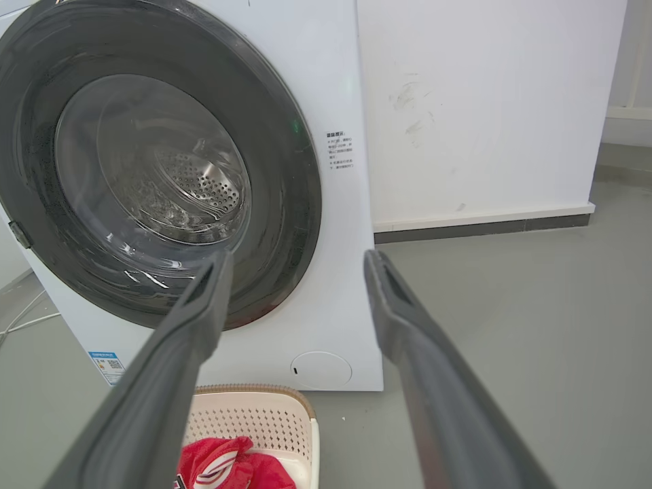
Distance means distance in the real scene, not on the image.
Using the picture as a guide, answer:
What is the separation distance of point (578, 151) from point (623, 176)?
0.516 m

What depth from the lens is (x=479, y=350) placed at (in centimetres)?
75.3

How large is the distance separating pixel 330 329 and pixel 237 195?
0.274 m

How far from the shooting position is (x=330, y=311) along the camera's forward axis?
559mm

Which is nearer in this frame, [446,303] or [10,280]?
[446,303]

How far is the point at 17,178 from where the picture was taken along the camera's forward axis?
1.451 ft

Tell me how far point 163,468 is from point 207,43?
1.250 ft

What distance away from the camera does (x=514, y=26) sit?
84.3cm

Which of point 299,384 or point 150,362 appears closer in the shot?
point 150,362

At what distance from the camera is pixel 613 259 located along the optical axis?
3.130ft

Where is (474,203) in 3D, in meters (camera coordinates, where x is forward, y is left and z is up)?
(1.090, -0.455, 0.128)

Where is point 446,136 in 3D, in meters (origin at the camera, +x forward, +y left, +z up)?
(0.989, -0.338, 0.308)

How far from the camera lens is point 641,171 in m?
1.284

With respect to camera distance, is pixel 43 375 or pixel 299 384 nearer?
pixel 299 384

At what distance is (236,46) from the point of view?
0.333 m

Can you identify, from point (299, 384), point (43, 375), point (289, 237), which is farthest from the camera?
point (43, 375)

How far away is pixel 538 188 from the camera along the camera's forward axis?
105.1 cm

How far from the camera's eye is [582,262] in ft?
3.152

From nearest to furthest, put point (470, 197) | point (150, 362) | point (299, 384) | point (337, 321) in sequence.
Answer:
point (150, 362) → point (337, 321) → point (299, 384) → point (470, 197)

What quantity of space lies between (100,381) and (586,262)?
4.266ft

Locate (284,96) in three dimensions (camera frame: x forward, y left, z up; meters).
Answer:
(0.358, 0.045, 0.159)

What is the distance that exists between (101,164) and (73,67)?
0.156 m

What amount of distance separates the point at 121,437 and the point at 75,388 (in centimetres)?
97.6
